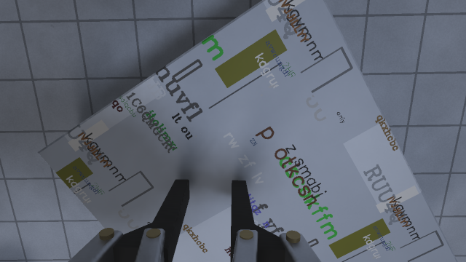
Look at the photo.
To face the box located at [263, 132] head-on, the hand should translate 2.4 centimeters right and 2.7 centimeters up.
The forward offset of the spot at pixel [462, 47] from the gripper's fingertips along the approach axis is 4.3 centimeters.
From the viewpoint of this photo, the box located at [263, 132] is 13.9 centimeters away.
For the fingertips to be even with the spot at pixel [197, 5], the arm must advance 4.3 centimeters.
